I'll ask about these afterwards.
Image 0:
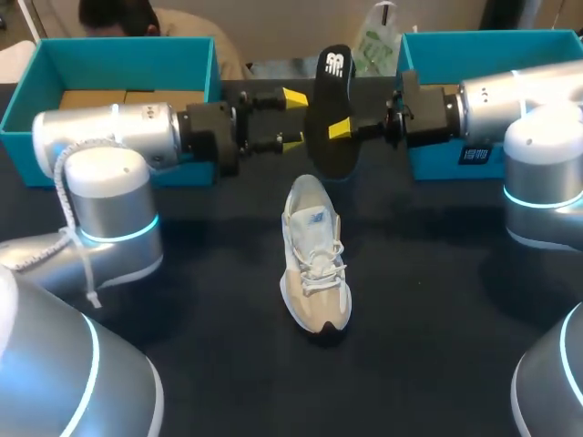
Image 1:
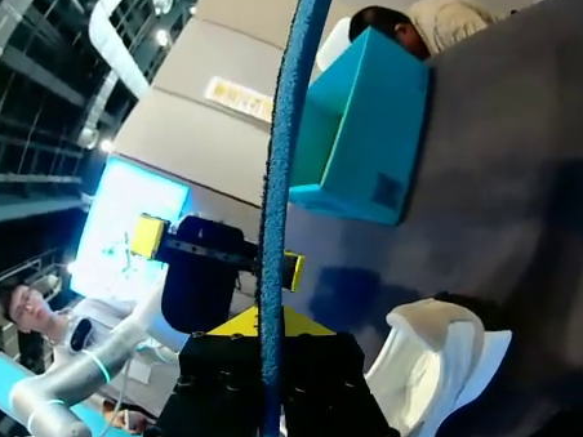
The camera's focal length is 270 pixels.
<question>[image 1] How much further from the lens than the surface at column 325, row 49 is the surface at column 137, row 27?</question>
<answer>2.6 m</answer>
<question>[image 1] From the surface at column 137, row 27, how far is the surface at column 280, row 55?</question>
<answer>4.5 m</answer>
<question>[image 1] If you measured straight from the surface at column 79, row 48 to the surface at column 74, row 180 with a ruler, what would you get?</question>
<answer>2.9 m</answer>
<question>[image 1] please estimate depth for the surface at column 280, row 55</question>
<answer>2.1 m</answer>
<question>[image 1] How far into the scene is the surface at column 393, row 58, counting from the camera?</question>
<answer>0.4 m</answer>
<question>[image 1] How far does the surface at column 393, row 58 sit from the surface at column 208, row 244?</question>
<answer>0.4 m</answer>
